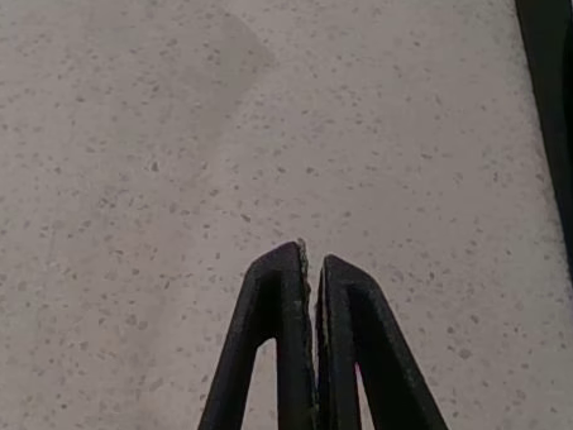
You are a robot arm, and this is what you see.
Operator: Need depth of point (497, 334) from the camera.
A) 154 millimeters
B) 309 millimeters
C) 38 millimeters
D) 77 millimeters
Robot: B)
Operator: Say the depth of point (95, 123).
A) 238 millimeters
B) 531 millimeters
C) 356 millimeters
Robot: C)
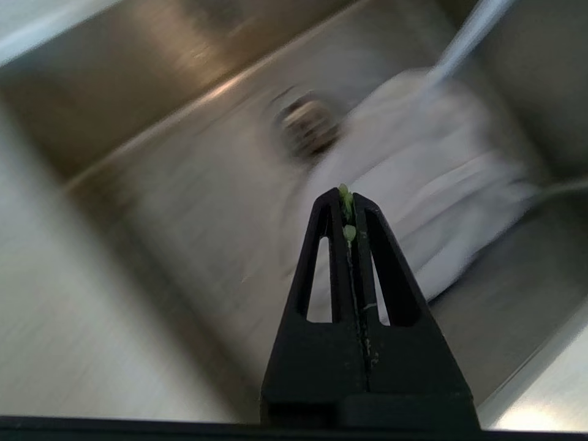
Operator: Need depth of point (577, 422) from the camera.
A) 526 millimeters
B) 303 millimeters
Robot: B)
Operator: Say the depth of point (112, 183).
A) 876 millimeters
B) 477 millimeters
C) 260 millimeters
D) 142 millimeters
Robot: B)
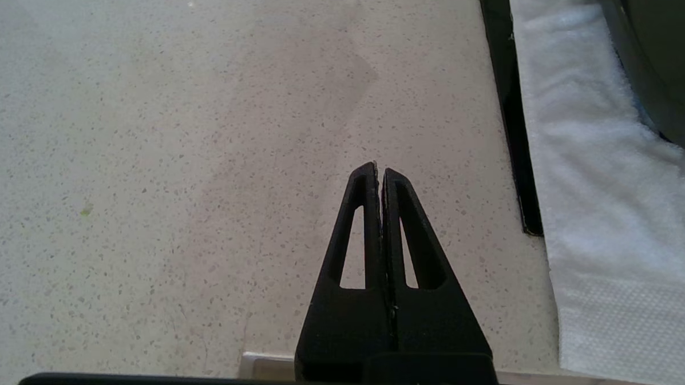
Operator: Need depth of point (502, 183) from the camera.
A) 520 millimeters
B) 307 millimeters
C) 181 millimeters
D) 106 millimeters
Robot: B)
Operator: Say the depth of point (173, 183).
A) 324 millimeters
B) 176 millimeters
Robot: A)
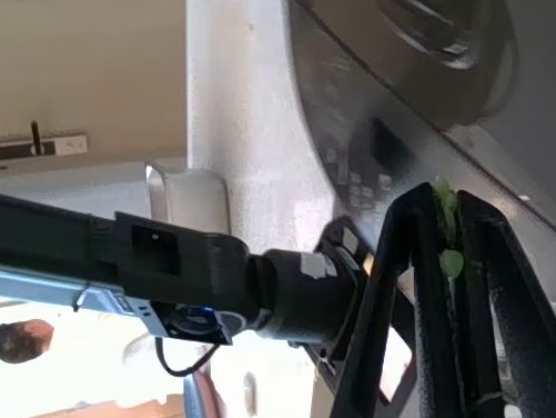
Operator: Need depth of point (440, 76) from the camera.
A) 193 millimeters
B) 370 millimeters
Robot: A)
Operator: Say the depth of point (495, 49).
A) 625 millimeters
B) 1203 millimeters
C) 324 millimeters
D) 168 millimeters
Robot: D)
